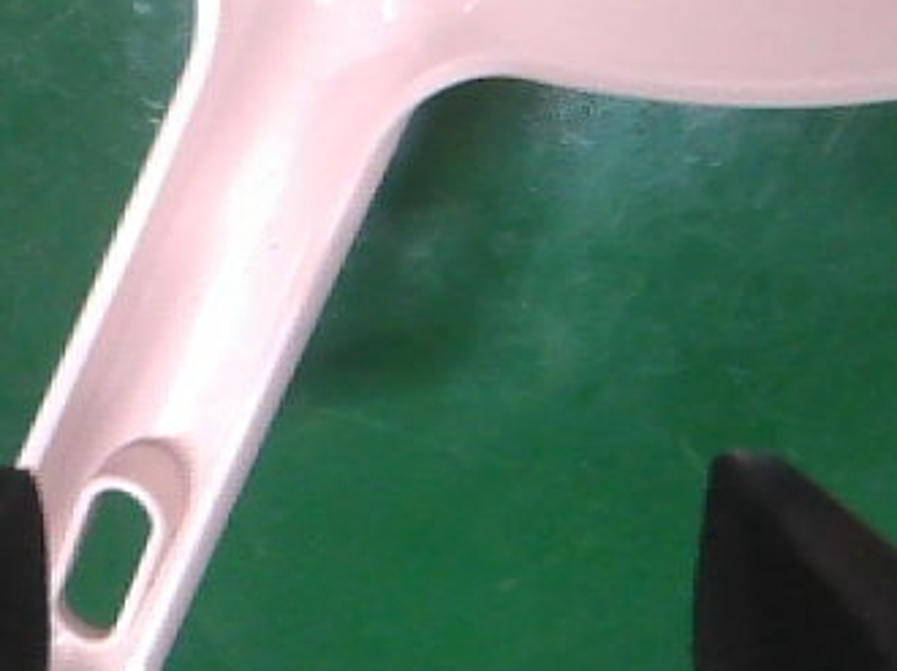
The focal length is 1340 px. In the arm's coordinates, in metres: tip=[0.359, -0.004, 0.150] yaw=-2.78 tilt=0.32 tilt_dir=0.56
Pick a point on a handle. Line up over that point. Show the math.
Handle: at (338, 28)
Spot straight below the gripper: (599, 88)
Gap right in the picture ≈ -0.024 m
Gap up in the picture ≈ 0.028 m
Picture right, in the arm's axes = (cos(yaw), sin(yaw)) = (cos(-2.78), sin(-2.78)) = (-0.935, -0.354)
Picture up, in the arm's axes = (-sin(yaw), cos(yaw)) = (0.354, -0.935)
Move = gap right · picture right + gap up · picture up = -0.024 · (-0.935, -0.354) + 0.028 · (0.354, -0.935) = (0.032, -0.018) m
New position = tip + move = (0.359, -0.004) + (0.032, -0.018) = (0.391, -0.022) m
Length of the move = √(0.032² + (-0.018)²) = 0.037 m
Lined up before the move (within 0.02 m)? 0.037 ≥ 0.02, so no
